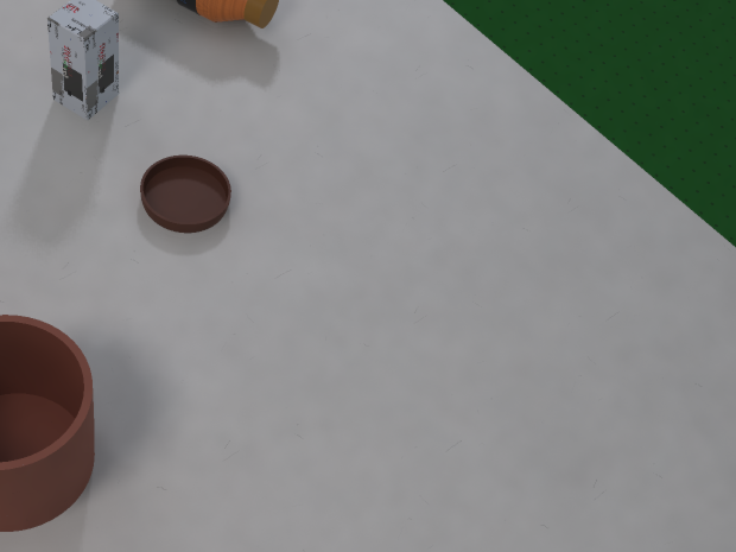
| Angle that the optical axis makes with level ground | 53 deg |
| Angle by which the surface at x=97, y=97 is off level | 90 deg |
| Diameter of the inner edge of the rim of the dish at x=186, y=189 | 0.06 m |
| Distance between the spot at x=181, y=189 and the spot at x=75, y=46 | 0.11 m |
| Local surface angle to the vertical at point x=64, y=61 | 0 deg |
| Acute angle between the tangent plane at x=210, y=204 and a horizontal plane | 0 deg |
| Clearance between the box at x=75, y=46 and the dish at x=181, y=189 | 0.06 m |
